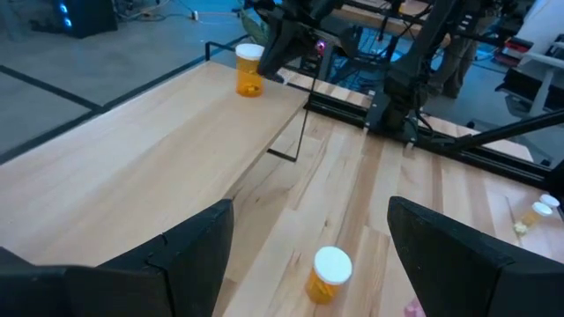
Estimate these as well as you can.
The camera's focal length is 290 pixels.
- up/down in my cam frame to face the orange medicine bottle at pixel <331, 271>
a. down b. up
- a
